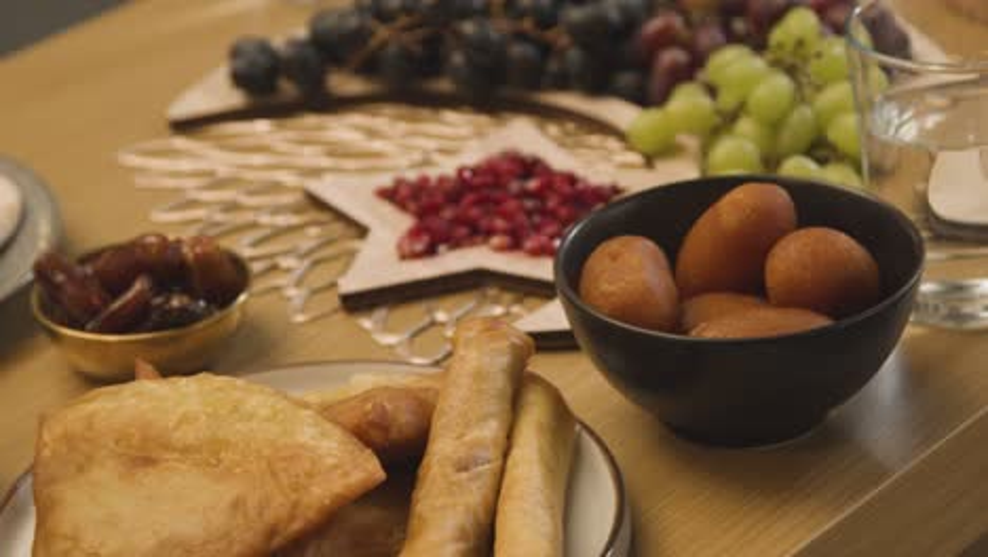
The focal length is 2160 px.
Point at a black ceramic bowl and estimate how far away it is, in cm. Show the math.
Location: (742, 366)
Edge pixels: (573, 328), (910, 306)
Size in the image = √((910 − 573)² + (328 − 306)²) = 338 px
Real size ≈ 12.0 cm
Distance = focal length × real size ÷ size in the image = 2160 × 12.0 ÷ 338 = 76.7 cm
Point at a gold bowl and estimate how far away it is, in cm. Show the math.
Location: (146, 344)
Edge pixels: (62, 351), (235, 330)
Size in the image = √((235 − 62)² + (351 − 330)²) = 174 px
Real size ≈ 7.2 cm
Distance = focal length × real size ÷ size in the image = 2160 × 7.2 ÷ 174 = 89.4 cm
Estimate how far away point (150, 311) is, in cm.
89.3
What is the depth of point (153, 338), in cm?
88.0
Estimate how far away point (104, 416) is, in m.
0.748
